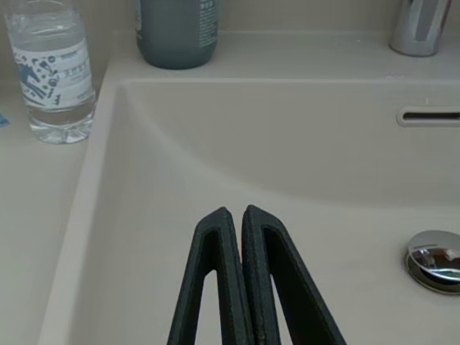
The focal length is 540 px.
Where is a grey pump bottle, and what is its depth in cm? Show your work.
Position in the image: (168, 34)
Opposite edges: (137, 8), (218, 8)
Apparent size = 218 - 137 = 81 px
Physical size ≈ 6.9 cm
Depth = focal length * physical size / apparent size = 540 * 6.9 / 81 = 46.0 cm
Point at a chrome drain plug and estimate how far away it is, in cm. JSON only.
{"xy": [446, 261], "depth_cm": 45.0}
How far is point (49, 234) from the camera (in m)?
0.386
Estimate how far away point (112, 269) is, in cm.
31.1
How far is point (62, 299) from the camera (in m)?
0.251
